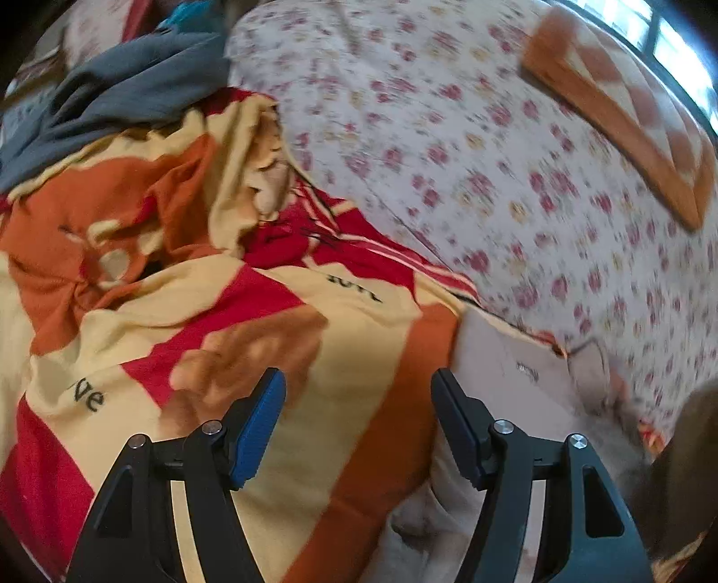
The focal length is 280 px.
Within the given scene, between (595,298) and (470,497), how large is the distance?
0.308 metres

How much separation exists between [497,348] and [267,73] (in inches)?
20.57

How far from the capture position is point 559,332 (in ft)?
0.925

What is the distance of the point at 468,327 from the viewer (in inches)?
8.96

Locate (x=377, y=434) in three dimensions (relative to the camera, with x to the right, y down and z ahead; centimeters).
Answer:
(1.1, 8.5, 16.2)

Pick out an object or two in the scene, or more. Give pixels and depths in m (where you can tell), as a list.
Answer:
- grey garment (126,94)
- beige sweater (507,372): 0.216 m

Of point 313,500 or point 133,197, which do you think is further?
point 133,197

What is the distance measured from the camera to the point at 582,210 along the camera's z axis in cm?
25.3

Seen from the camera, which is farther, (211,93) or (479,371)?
(211,93)

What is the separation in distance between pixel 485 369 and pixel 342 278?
0.150 metres

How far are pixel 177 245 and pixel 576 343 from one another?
1.542 feet

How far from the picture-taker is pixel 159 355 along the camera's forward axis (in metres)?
0.146

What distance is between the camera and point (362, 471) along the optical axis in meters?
0.141

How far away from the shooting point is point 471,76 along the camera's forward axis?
0.259 m

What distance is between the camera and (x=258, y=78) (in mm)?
339

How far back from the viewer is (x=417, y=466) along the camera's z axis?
5.96 inches

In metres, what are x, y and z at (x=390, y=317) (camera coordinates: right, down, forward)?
(0.026, 0.014, 0.232)
